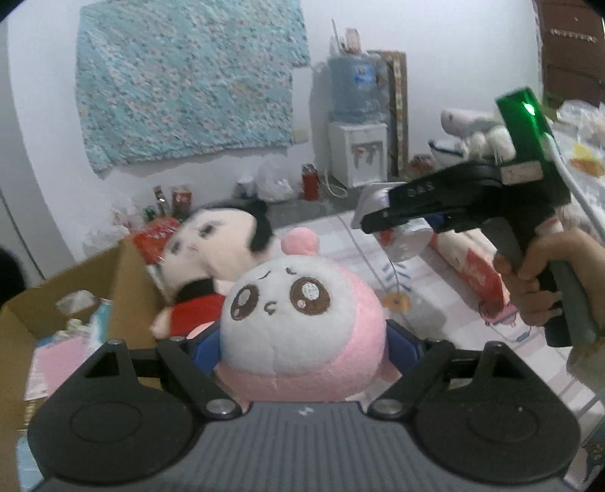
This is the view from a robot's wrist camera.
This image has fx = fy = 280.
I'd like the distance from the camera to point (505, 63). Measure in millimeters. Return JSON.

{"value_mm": 1447}

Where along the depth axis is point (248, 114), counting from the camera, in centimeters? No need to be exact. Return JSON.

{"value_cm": 150}

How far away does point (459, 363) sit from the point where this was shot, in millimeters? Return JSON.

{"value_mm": 82}

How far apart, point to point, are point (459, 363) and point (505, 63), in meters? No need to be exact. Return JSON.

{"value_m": 2.66}

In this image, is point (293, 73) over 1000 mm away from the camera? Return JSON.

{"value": true}

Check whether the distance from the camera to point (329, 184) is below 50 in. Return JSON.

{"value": false}

